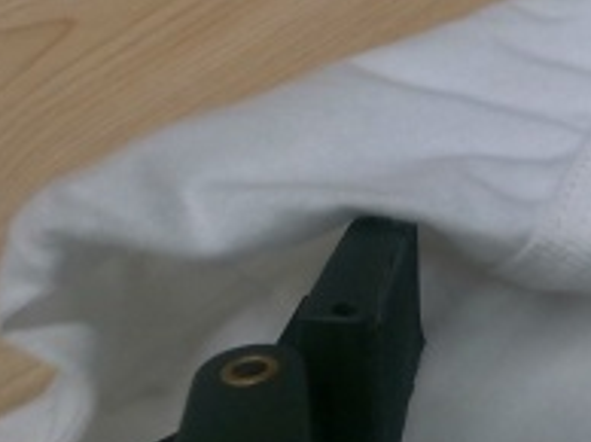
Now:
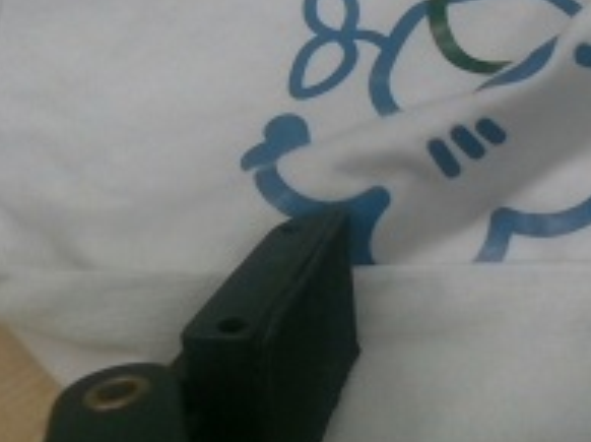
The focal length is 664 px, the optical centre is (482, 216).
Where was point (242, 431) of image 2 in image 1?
on the gripper
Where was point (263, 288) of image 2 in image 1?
on the gripper
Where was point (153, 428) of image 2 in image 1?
on the gripper
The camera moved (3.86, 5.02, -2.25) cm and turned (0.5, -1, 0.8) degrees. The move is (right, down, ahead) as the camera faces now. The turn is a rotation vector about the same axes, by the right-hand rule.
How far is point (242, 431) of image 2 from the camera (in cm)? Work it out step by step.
Same point in image 1: it moves with the camera, so can't triangulate
Estimated depth ≈ 6.9 cm
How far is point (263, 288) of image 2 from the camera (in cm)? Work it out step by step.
Same point in image 1: it moves with the camera, so can't triangulate
Estimated depth ≈ 7.7 cm
